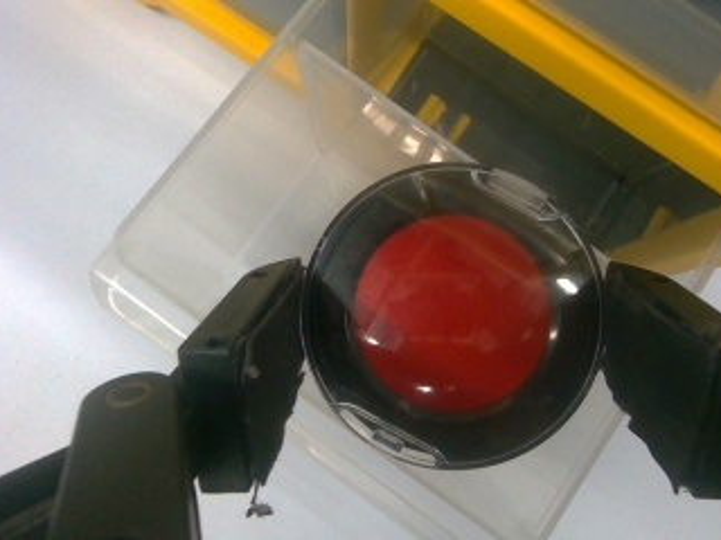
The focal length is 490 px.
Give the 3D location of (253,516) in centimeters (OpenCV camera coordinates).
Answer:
(-4.3, 10.1, 20.4)

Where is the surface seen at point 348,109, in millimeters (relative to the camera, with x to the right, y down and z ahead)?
(-3, -45, 137)

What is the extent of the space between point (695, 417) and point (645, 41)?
7.6 cm

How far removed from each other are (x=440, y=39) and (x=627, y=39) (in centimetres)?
11.8

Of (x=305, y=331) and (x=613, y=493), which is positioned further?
(x=613, y=493)

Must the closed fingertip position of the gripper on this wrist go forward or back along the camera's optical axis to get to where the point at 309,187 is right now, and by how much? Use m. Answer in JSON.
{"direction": "forward", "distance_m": 0.112}

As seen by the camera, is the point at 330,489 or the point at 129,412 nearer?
the point at 129,412

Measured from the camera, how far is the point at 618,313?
0.271ft

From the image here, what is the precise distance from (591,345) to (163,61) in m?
0.226

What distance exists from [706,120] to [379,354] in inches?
3.45

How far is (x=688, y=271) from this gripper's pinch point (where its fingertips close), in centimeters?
6.9

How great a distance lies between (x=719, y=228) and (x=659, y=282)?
52 mm

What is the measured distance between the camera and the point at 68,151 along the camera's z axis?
225mm

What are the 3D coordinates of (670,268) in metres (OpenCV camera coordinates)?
(0.090, 0.000, 0.134)

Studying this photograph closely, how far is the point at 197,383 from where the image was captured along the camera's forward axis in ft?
0.224

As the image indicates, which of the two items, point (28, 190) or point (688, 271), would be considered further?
point (28, 190)

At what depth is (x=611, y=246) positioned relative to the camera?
18.6 centimetres

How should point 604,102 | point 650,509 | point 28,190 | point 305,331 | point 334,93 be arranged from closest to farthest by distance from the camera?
point 305,331 < point 604,102 < point 334,93 < point 650,509 < point 28,190

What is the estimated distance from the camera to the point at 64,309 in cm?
21.6

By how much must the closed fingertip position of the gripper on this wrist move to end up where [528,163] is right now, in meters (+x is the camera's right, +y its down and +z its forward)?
(0.053, -0.052, 0.092)

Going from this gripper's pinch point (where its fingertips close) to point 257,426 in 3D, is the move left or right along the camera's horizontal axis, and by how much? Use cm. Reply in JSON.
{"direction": "left", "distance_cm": 3.3}

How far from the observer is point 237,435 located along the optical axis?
0.069 metres

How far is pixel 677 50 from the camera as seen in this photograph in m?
0.093

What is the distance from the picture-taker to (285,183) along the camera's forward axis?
8.80 inches

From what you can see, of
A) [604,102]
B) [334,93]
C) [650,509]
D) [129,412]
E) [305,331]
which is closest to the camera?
[129,412]

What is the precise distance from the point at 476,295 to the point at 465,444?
25mm

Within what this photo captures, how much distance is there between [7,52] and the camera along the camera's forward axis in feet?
0.761
